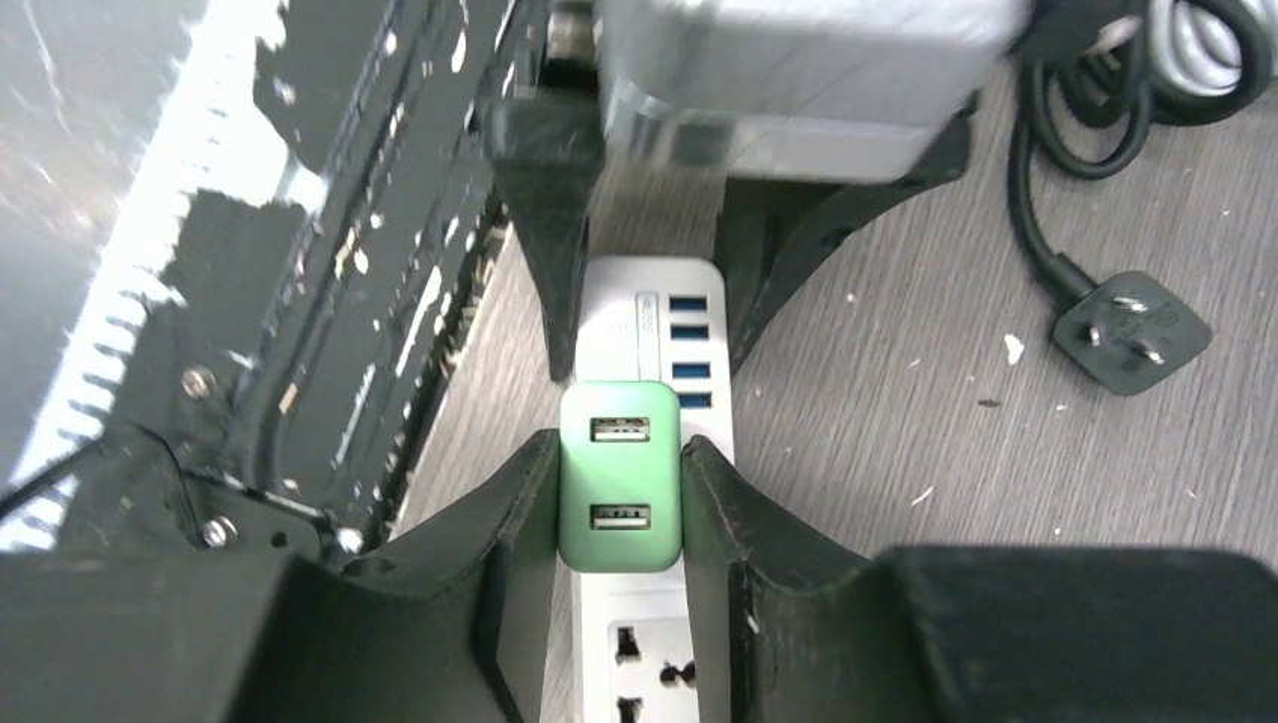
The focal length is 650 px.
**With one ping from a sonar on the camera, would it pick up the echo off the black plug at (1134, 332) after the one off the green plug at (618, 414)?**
yes

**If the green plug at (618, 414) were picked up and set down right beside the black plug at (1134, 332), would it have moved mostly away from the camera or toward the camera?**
away from the camera

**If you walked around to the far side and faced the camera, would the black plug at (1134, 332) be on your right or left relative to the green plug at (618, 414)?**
left

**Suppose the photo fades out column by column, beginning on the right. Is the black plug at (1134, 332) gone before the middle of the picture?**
yes

